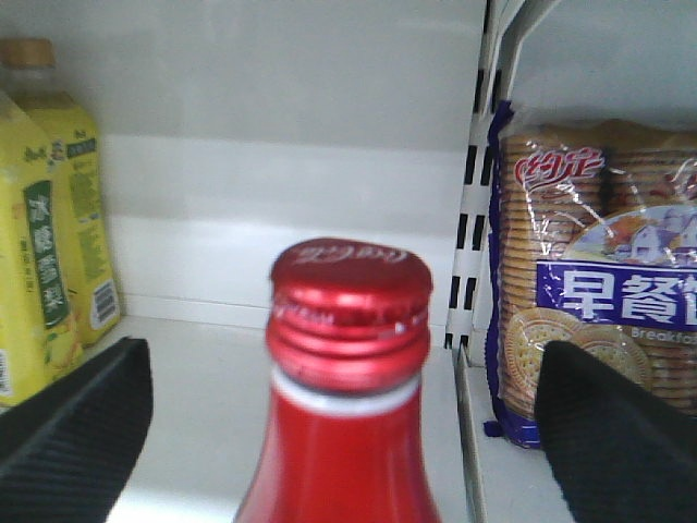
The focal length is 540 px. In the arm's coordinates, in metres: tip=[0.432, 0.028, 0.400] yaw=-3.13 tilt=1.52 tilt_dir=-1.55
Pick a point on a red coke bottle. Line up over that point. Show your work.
Red coke bottle: at (346, 331)
Spot straight below the gripper: (347, 376)
Gap right in the picture ~ 0.000 m
Gap up in the picture ~ -0.028 m (measured parallel to the ground, though from here the point appears above the landing spot)
Picture right, in the arm's axes = (cos(yaw), sin(yaw)) = (cos(-3.13), sin(-3.13)) = (-1.000, -0.012)
Picture up, in the arm's axes = (-sin(yaw), cos(yaw)) = (0.012, -1.000)
Move = gap right * picture right + gap up * picture up = 0.000 * (-1.000, -0.012) + (-0.028) * (0.012, -1.000) = (0.000, 0.028) m
New position = tip + move = (0.432, 0.028) + (0.000, 0.028) = (0.432, 0.056) m
Distance to move = sqrt(0.000**2 + 0.028**2) = 0.028 m
Already lined up (within 0.02 m)? 0.028 >= 0.02, so no
